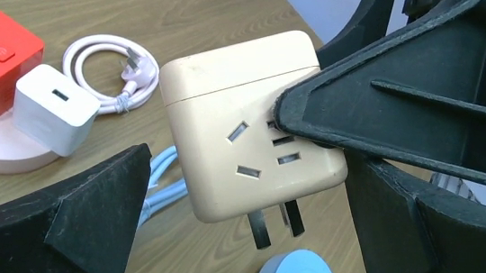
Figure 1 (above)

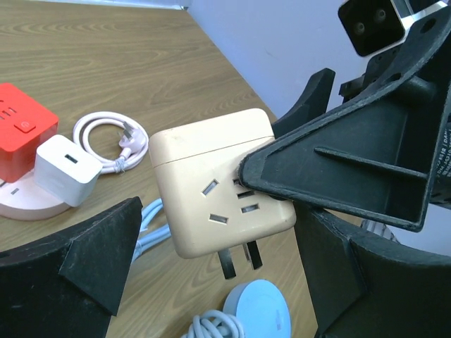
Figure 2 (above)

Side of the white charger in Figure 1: left.
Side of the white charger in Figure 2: left.
